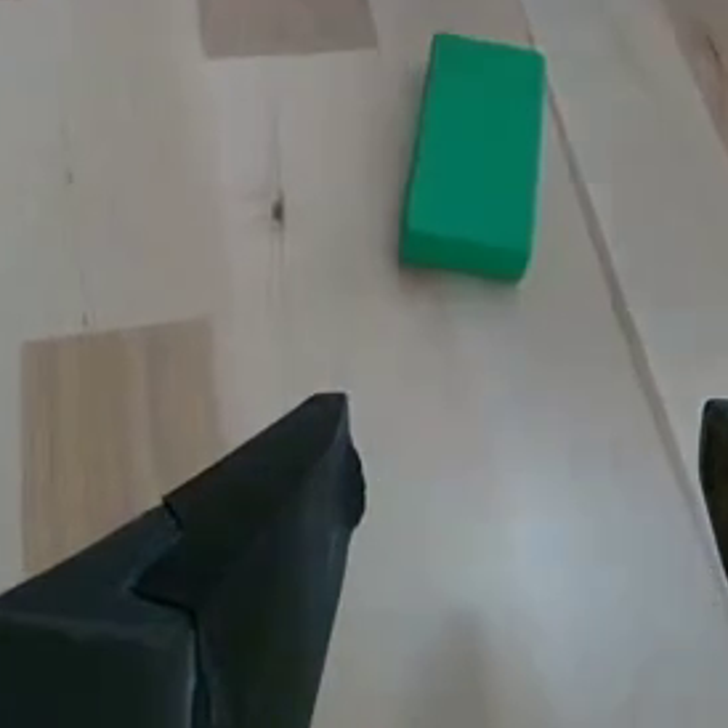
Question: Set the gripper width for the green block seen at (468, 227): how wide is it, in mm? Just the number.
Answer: 29

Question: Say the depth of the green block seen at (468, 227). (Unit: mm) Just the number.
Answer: 194

